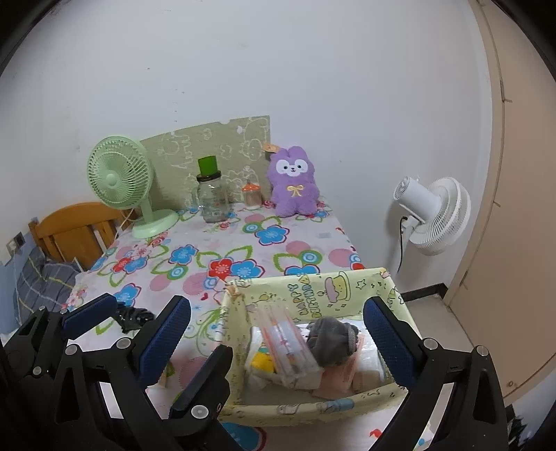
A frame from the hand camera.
For this image, determine the depth of the purple plush bunny @ (293, 180). Give it in mm. A rough figure will do. Return JSON.
Answer: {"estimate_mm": 573}
For this image, determine the depth of the fabric bin @ (312, 288). Give it in mm. A rough figure will do. Return JSON.
Answer: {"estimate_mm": 248}
For this image, determine the depth of the worktop @ (222, 242). Give it in mm. A rough figure will do. Return JSON.
Answer: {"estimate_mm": 507}
For this image, determine the depth of the point at (253, 136). Give it in mm. A rough figure will do. Return JSON.
Answer: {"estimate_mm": 615}
For this image, determine the depth of the point at (312, 72). Give it in mm. A rough figure will do. Return JSON.
Answer: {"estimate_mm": 508}
